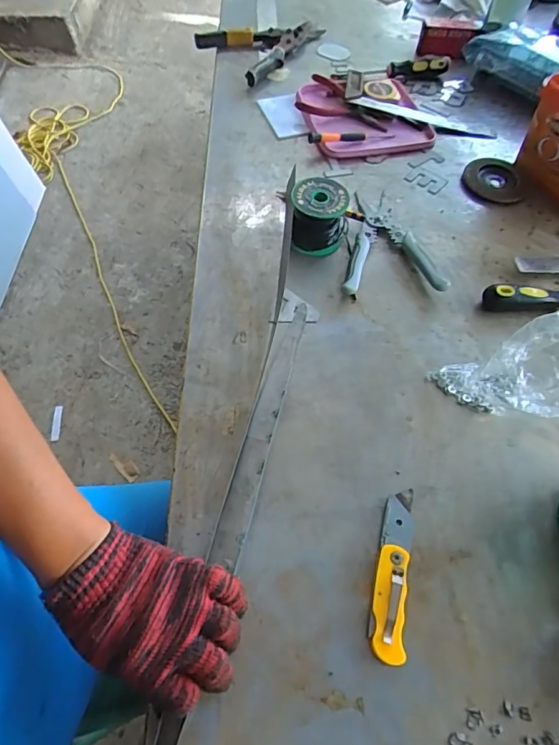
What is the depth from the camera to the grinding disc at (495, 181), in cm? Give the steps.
Edges: (461, 181), (521, 181)
Real size across the line of sight ≈ 8.9 cm
Size in pixels = 521 − 461 = 60 px
Focal length ≈ 480 px
Distance = focal length × real size ÷ size in pixels = 480 × 8.9 ÷ 60 = 71.2 cm
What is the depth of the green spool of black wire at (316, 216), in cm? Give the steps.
Edges: (320, 177), (320, 256)
Real size across the line of sight ≈ 10.1 cm
Size in pixels = 256 − 177 = 79 px
Distance = focal length × real size ÷ size in pixels = 480 × 10.1 ÷ 79 = 61.4 cm
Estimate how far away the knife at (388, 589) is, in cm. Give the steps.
Edges: (394, 495), (385, 664)
Real size across the line of sight ≈ 14.8 cm
Size in pixels = √((394 − 385)² + (664 − 495)²) = 169 px
Distance = focal length × real size ÷ size in pixels = 480 × 14.8 ÷ 169 = 42.0 cm
